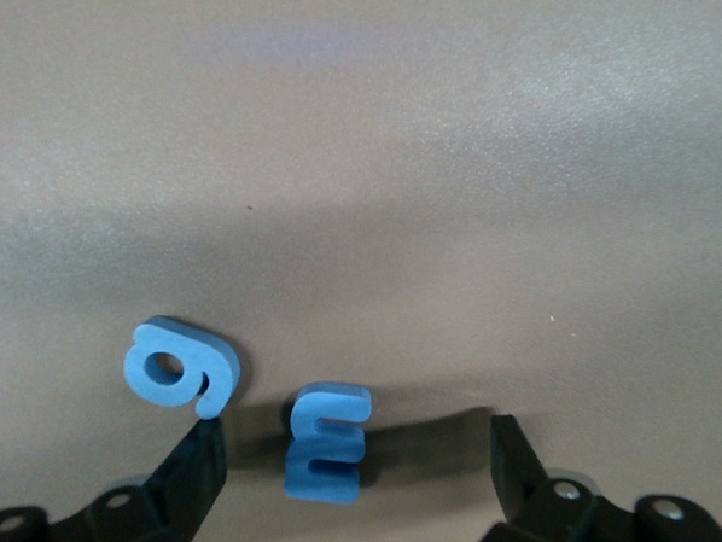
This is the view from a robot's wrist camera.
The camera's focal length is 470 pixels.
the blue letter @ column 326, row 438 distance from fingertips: 2 centimeters
